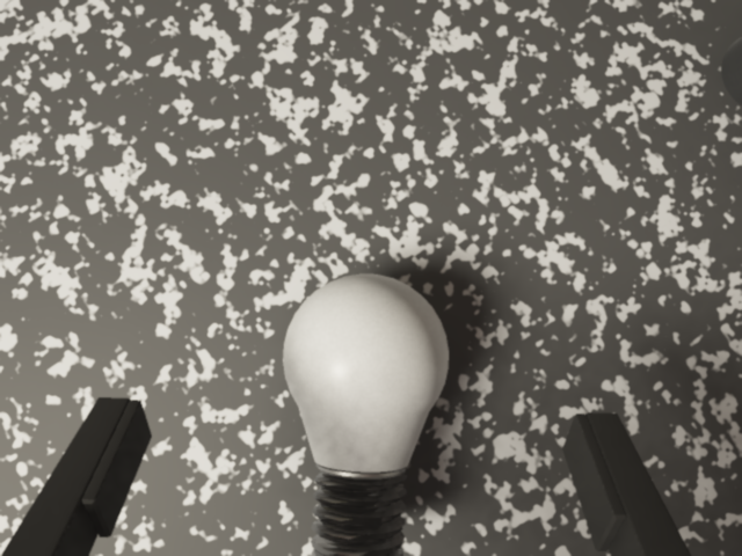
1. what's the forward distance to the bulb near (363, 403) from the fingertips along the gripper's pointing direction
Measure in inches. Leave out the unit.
0.6
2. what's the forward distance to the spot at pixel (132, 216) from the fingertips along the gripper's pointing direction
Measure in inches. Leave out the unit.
3.3
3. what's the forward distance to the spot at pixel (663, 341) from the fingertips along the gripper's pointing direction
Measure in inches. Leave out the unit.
2.5
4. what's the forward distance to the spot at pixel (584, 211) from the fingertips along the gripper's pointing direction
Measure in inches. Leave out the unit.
3.6
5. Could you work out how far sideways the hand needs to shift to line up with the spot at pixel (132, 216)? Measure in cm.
left 7.8
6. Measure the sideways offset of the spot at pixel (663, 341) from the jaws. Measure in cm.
right 10.0
